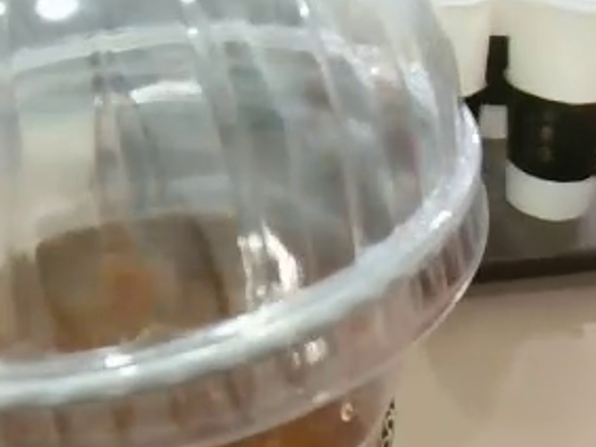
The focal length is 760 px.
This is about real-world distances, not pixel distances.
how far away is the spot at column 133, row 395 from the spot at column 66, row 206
0.021 m

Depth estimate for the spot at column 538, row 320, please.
0.437 m

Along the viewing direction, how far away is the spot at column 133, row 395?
0.074 m

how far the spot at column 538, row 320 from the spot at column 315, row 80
0.387 m

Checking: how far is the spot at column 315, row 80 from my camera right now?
0.084 m

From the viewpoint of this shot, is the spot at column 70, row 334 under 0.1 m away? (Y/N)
Y

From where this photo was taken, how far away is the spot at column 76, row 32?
0.078 m

